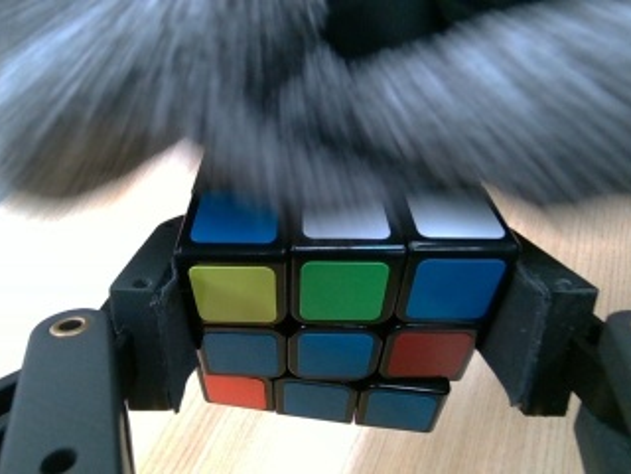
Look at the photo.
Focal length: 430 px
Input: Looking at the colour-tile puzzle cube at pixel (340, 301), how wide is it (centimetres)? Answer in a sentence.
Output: Width-wise, the colour-tile puzzle cube at pixel (340, 301) comes in at 6 cm.
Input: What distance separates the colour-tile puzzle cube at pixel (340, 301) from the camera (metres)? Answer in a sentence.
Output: The distance from the camera to the colour-tile puzzle cube at pixel (340, 301) is 0.08 m.
